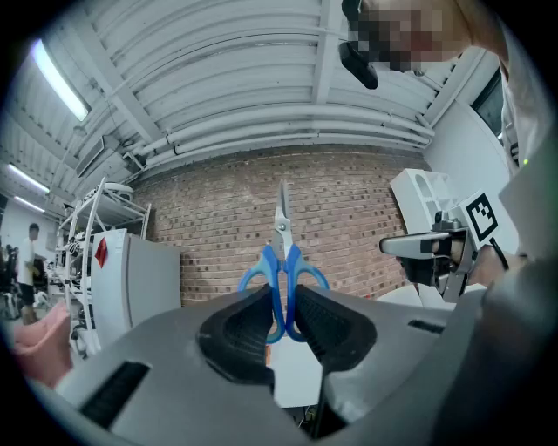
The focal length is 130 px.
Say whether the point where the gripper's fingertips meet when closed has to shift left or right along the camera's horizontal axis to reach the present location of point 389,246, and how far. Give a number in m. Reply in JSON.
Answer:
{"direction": "right", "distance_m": 0.158}

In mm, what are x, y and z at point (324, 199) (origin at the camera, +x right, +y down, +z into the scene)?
(409, -217, 1163)

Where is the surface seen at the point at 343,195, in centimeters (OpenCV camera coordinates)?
(60.8, -25.8, 117.1)

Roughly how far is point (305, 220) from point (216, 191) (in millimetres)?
904

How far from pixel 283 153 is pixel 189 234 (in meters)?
1.267

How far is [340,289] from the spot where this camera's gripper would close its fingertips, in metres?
1.062

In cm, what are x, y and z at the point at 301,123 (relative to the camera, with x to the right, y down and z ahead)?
(21.0, -99.2, 112.2)

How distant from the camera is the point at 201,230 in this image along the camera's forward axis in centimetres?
110.0

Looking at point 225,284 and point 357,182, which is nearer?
point 225,284

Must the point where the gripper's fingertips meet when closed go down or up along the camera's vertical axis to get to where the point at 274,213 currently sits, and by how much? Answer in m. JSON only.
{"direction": "up", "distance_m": 0.129}

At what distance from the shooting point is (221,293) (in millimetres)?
940

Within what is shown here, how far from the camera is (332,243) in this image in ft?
3.419

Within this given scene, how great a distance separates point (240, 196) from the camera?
3.904 ft

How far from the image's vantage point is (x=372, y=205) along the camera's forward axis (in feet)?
3.729

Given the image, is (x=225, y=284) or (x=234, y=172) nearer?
(x=225, y=284)

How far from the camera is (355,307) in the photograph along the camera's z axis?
64 mm

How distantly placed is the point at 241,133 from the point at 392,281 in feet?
6.514

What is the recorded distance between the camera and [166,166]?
1.371 meters

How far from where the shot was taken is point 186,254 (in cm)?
103.6

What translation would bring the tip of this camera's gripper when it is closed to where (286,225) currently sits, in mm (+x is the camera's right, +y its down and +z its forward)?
(-2, -51, 18)

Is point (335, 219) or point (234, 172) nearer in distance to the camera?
point (335, 219)

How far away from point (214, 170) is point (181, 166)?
53.3cm

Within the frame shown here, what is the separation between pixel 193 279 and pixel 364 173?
1982 millimetres

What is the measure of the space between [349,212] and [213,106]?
5.863ft

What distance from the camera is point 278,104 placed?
1117mm

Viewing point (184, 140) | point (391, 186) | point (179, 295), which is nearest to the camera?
point (179, 295)

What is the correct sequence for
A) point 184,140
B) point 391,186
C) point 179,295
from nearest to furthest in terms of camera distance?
point 179,295 < point 184,140 < point 391,186
